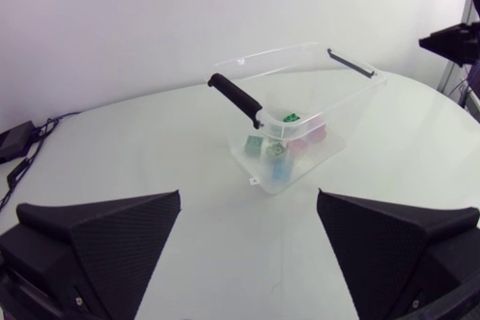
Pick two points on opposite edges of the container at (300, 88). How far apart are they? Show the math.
True size ≈ 23.6 cm
Edge pixels: (285, 48), (324, 161)
Size in pixels = √((324 − 285)² + (161 − 48)²) = 120 px
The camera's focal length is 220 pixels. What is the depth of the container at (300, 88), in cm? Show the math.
Depth = focal length × true size / size in pixels = 220 × 23.6 / 120 = 43.3 cm
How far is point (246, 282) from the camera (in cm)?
25.9
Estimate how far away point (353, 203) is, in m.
0.07
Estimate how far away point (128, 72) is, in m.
0.55
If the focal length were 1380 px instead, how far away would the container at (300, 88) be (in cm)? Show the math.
Depth = focal length × true size / size in pixels = 1380 × 23.6 / 120 = 271.4 cm
